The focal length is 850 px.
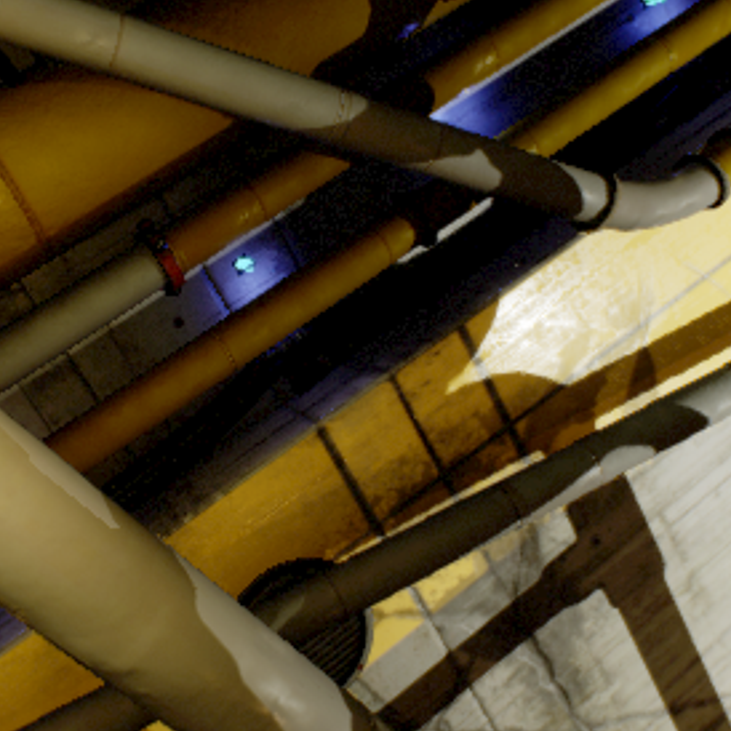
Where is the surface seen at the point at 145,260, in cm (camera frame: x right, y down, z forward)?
(-103, -49, 382)

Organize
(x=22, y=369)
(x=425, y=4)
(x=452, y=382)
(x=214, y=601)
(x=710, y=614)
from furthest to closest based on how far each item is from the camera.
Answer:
(x=710, y=614)
(x=452, y=382)
(x=425, y=4)
(x=22, y=369)
(x=214, y=601)

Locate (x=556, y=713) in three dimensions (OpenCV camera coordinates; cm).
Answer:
(108, 206, 538)

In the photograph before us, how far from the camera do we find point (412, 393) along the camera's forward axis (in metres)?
4.55

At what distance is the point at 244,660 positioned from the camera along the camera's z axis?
3000 mm

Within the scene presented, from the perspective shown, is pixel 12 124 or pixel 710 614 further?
pixel 710 614

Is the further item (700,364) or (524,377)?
(700,364)

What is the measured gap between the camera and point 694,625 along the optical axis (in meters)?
5.80

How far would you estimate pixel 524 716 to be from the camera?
17.3ft

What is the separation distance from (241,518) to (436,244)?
6.37ft

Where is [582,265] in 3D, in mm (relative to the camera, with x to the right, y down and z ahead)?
(1146, -559, 4935)

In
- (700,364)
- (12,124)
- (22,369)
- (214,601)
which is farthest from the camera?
(700,364)

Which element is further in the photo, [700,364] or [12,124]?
[700,364]

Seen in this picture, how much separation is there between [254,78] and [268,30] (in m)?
0.29

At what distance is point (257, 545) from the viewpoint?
427 cm

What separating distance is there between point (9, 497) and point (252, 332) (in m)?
1.80

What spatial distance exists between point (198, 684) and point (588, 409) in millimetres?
2986

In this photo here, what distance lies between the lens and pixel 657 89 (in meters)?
5.44

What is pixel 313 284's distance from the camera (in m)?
4.24

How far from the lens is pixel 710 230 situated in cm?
532

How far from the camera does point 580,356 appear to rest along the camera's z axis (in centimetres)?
503

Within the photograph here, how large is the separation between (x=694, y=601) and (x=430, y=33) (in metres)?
3.82

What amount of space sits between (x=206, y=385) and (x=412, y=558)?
50.3 inches
